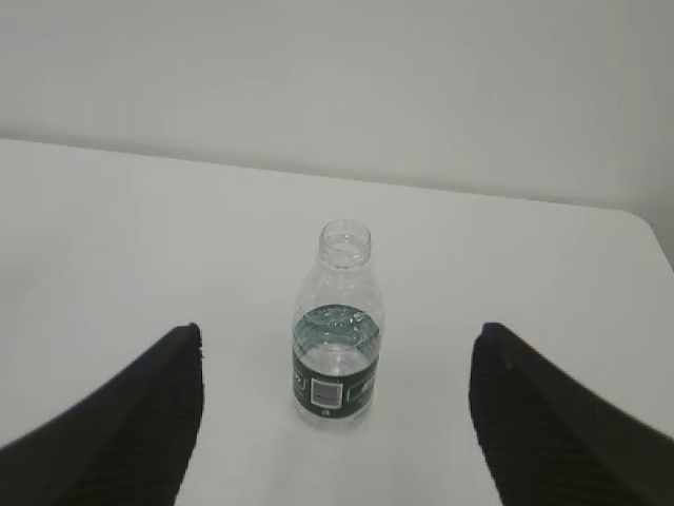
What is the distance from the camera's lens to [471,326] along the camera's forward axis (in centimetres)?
46.8

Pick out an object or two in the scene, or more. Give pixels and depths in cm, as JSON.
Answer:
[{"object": "bottle", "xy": [337, 330], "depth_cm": 31.7}]

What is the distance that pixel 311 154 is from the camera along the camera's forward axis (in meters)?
0.640

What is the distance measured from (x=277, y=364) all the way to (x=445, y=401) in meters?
0.137

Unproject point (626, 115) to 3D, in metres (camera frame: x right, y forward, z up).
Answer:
(0.310, 0.564, 0.129)

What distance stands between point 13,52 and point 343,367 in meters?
0.536

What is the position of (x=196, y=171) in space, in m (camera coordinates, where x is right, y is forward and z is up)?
(-0.174, 0.630, 0.077)

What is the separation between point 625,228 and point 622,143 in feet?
0.317

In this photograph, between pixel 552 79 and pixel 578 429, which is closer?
pixel 578 429

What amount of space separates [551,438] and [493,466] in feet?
0.101

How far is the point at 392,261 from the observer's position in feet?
1.736

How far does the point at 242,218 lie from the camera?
0.566 meters

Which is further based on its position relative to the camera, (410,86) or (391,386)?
(410,86)

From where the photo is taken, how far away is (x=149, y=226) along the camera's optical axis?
54.3 centimetres

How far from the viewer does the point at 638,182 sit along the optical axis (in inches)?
24.45

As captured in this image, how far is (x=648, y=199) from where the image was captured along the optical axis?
636 millimetres

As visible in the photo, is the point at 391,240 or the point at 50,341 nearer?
the point at 50,341

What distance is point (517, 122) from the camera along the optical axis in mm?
583
